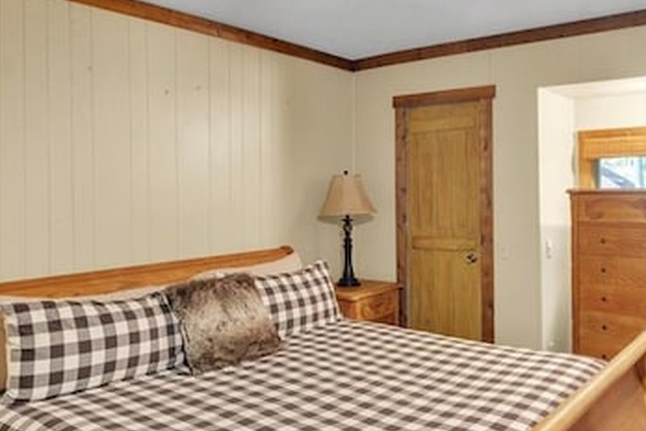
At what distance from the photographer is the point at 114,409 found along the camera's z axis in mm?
2272

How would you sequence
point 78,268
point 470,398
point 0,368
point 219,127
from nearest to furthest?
1. point 470,398
2. point 0,368
3. point 78,268
4. point 219,127

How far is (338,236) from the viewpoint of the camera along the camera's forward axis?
462 cm

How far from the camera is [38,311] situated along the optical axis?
8.35 ft

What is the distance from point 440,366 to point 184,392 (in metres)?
1.07

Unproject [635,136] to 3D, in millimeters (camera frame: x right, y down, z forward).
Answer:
(2182, -550, 3901)

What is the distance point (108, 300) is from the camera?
2906 millimetres

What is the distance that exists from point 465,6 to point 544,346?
7.26 feet

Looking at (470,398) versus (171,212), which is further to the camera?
(171,212)

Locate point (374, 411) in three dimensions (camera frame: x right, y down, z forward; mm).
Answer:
(189, 697, 2119)

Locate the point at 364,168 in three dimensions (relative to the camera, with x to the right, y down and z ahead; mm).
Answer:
(344, -373, 4667)

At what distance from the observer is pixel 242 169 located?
12.8 feet

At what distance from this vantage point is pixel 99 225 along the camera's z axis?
3.24 m

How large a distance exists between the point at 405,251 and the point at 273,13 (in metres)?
1.95

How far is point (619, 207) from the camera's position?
3.31m

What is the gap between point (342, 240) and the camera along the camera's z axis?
465 centimetres

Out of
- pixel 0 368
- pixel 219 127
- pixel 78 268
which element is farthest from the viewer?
pixel 219 127

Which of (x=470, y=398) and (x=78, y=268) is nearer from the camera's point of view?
(x=470, y=398)

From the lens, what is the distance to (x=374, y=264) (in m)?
4.62

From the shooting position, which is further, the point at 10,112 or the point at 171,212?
the point at 171,212

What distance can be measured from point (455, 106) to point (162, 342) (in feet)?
8.30

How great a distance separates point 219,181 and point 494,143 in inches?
71.6

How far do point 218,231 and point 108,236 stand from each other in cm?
68
